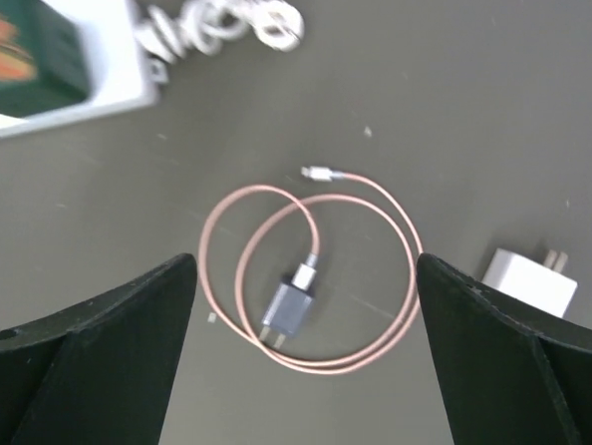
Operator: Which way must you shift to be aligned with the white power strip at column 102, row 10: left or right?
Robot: left
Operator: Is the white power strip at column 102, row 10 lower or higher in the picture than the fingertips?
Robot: higher
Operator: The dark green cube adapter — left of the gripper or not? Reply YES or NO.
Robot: YES
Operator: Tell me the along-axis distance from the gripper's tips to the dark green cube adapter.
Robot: about 11.2 centimeters
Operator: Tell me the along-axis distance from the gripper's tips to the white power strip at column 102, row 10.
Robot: about 19.0 centimeters
